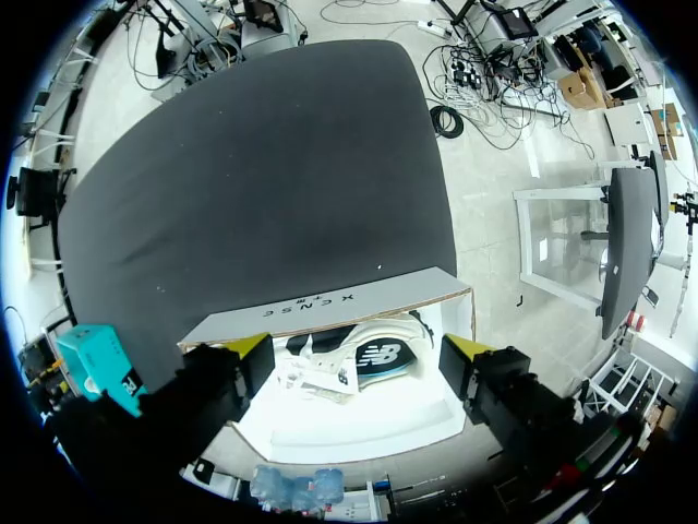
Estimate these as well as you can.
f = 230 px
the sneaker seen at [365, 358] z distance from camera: 29 centimetres
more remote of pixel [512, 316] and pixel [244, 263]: Pixel [512, 316]
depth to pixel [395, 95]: 28 centimetres
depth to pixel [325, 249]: 31 centimetres
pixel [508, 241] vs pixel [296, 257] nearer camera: Pixel [296, 257]
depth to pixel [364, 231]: 31 centimetres
